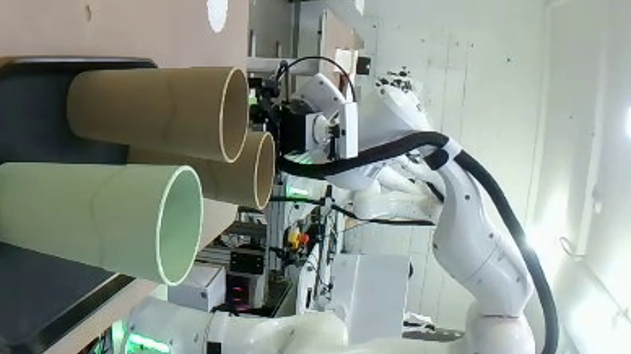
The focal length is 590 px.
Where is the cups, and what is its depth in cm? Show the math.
Location: (96, 221)
Opposite edges: (90, 265), (95, 164)
Apparent span = √((95 - 90)² + (265 - 164)²) = 101 px
Real span ≈ 7.1 cm
Depth = focal length · real span / apparent span = 590 · 7.1 / 101 = 41.5 cm
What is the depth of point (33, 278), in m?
0.510
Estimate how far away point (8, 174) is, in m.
0.427
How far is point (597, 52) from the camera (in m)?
3.588
